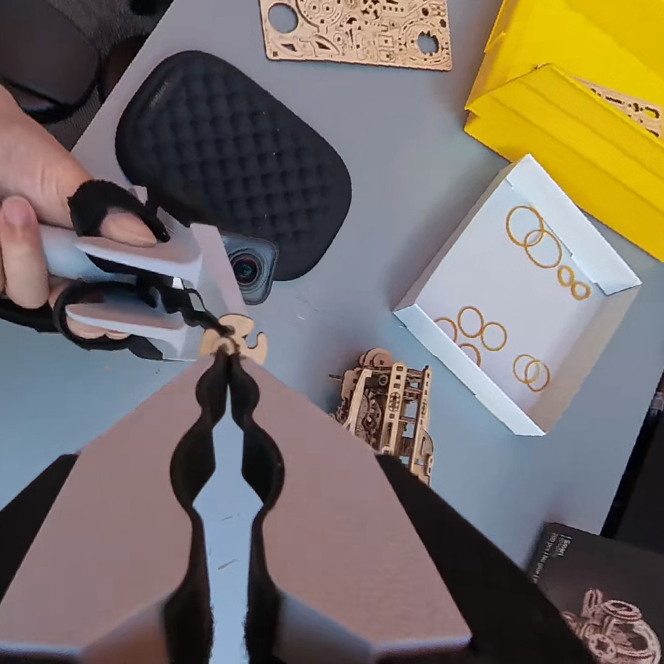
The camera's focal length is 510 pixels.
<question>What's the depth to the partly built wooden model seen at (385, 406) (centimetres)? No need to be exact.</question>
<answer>37 centimetres</answer>
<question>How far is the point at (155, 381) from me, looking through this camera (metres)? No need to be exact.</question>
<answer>0.37 metres</answer>
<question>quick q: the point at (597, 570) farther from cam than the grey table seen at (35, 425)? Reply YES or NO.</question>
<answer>YES</answer>
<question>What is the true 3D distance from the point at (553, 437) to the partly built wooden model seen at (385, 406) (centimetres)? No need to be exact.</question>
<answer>23 centimetres</answer>
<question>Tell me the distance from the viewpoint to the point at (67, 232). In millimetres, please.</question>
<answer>225 millimetres</answer>
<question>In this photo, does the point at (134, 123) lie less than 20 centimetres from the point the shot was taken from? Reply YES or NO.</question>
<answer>NO</answer>
